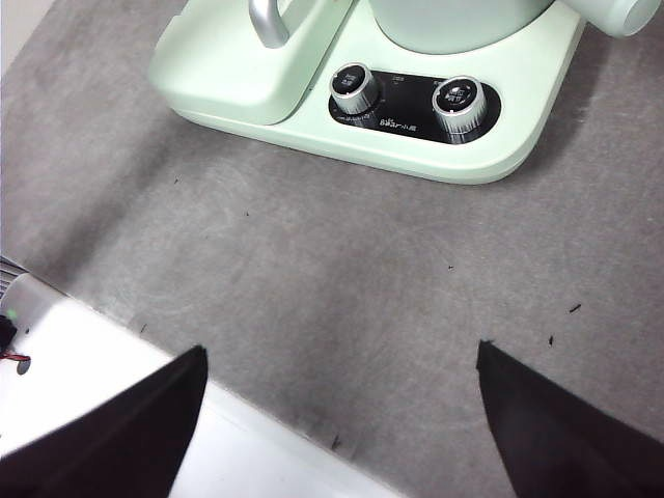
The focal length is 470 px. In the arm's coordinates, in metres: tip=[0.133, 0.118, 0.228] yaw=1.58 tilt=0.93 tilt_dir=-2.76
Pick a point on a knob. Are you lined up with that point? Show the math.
Knob: pixel (354, 87)
Spot straight below the gripper: (488, 435)
Gap right in the picture ~ -0.051 m
Gap up in the picture ~ 0.234 m
Picture right, in the arm's axes = (cos(yaw), sin(yaw)) = (cos(1.58), sin(1.58)) = (-0.009, 1.000)
Picture up, in the arm's axes = (-sin(yaw), cos(yaw)) = (-1.000, -0.009)
Move = gap right * picture right + gap up * picture up = -0.051 * (-0.009, 1.000) + 0.234 * (-1.000, -0.009) = (-0.234, -0.053) m
Target = tip + move = (0.133, 0.118) + (-0.234, -0.053) = (-0.101, 0.065) m
Distance to move = sqrt((-0.234)**2 + (-0.053)**2) = 0.240 m
Lined up (within 0.02 m)? 0.240 >= 0.02, so no
